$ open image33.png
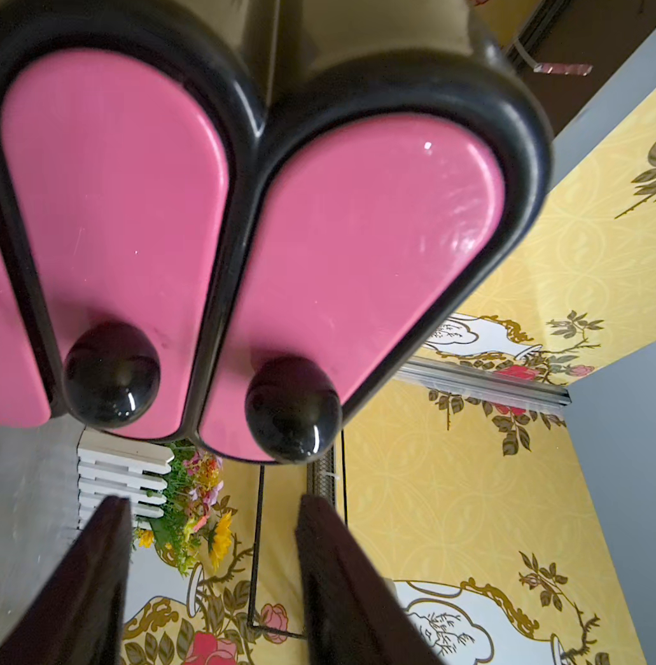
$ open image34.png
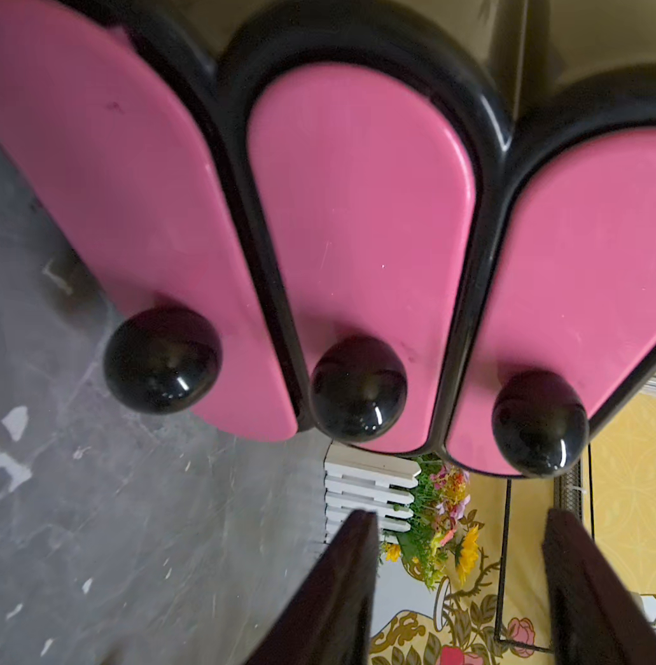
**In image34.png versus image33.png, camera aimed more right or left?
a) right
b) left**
b

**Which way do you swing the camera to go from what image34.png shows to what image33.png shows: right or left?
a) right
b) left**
a

